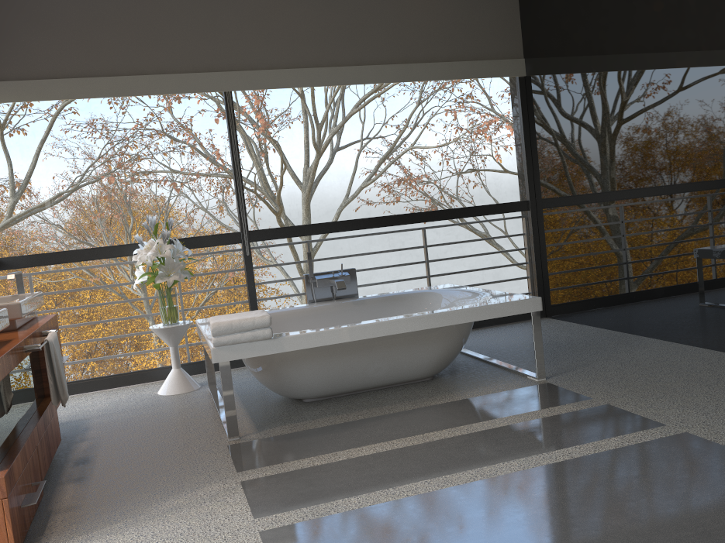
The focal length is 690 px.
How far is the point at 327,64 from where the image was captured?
5.59 meters

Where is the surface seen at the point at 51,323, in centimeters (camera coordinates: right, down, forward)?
(-179, 30, 395)

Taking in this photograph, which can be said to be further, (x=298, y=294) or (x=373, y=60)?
(x=298, y=294)

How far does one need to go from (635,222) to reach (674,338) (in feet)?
2.83

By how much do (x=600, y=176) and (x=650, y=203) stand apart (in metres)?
0.57

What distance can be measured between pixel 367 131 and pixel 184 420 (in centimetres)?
438

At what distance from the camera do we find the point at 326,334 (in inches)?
147

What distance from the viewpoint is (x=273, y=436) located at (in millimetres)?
3608

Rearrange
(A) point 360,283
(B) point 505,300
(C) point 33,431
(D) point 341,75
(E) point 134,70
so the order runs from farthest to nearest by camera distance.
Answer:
1. (A) point 360,283
2. (D) point 341,75
3. (E) point 134,70
4. (B) point 505,300
5. (C) point 33,431

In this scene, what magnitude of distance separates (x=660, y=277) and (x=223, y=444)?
10.4ft

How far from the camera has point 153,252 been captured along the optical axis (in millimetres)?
4733

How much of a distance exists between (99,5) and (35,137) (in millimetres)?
2439

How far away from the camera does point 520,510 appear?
2443mm

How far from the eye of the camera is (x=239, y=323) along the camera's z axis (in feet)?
11.7

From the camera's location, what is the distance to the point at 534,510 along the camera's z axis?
2.43 metres

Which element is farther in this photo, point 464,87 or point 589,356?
point 464,87

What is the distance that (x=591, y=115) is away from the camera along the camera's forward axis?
209 inches

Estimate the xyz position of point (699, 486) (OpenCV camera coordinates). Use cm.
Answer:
(121, 77, 249)

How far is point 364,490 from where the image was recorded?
276 centimetres

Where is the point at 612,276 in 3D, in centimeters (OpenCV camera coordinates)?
(192, 4, 531)

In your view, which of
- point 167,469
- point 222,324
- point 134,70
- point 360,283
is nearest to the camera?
point 167,469

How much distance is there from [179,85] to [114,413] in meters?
2.48

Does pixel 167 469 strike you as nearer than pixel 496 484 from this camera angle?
No
